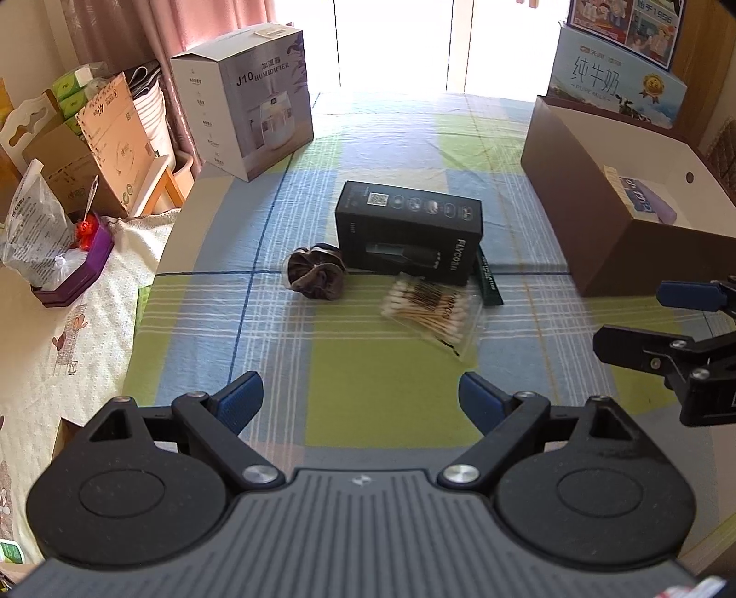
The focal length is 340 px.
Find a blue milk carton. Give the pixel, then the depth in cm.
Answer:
[617,88], 41.0 cm

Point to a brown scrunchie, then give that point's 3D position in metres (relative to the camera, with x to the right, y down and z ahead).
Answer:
[316, 272], at (-0.038, -0.018, 0.291)

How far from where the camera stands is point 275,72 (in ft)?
1.161

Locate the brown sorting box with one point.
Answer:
(598, 216)

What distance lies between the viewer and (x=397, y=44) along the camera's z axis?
4.327ft

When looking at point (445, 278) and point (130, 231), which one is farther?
point (130, 231)

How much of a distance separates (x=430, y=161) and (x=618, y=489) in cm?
46.6

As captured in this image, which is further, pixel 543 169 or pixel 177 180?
pixel 177 180

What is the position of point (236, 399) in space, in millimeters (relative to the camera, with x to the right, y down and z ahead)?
(-46, 39, 115)

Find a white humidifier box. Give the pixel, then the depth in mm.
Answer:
(249, 106), 357 mm

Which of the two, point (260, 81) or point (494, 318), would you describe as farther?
point (260, 81)

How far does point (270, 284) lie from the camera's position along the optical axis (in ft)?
1.120

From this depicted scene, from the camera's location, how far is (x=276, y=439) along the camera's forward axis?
0.827 ft

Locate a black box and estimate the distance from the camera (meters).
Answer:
(407,230), 0.284 meters

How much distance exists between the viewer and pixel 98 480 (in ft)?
0.151

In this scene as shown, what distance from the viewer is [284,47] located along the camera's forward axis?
337 millimetres

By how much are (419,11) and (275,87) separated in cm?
135.9

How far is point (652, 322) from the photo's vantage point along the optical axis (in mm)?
295

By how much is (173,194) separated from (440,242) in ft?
4.312

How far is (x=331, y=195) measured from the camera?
41.2 centimetres

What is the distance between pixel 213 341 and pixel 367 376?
0.493 ft

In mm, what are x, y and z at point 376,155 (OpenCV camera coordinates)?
(22, -195, 459)

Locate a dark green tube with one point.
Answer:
(489, 281)
